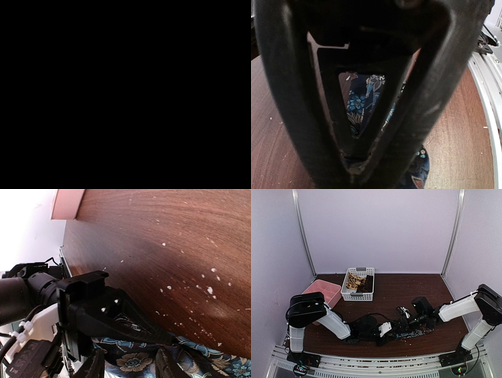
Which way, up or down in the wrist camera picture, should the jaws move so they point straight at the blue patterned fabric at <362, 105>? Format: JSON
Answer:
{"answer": "up"}
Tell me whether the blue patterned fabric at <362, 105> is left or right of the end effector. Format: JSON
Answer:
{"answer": "left"}
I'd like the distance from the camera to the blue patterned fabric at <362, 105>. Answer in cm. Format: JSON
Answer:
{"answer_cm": 13.1}
